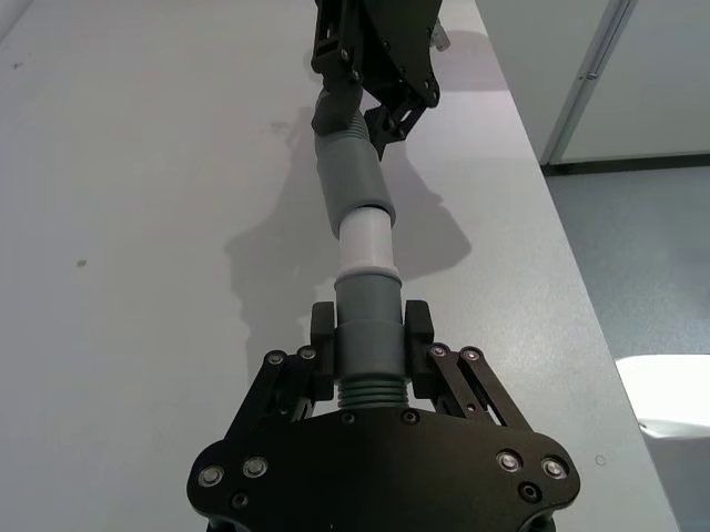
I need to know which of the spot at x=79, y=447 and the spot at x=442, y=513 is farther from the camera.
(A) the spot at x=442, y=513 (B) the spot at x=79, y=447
(B) the spot at x=79, y=447
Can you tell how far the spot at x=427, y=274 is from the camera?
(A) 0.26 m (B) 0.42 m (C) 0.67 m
(A) 0.26 m
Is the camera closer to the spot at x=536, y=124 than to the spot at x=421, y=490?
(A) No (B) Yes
(A) No
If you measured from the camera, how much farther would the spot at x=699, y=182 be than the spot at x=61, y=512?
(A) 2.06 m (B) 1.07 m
(B) 1.07 m
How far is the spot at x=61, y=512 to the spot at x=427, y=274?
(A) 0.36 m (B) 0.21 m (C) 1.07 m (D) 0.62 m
(B) 0.21 m
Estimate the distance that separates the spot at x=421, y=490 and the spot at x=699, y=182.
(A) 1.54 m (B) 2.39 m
(A) 1.54 m
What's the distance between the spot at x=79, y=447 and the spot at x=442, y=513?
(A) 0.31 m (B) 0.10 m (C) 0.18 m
(C) 0.18 m
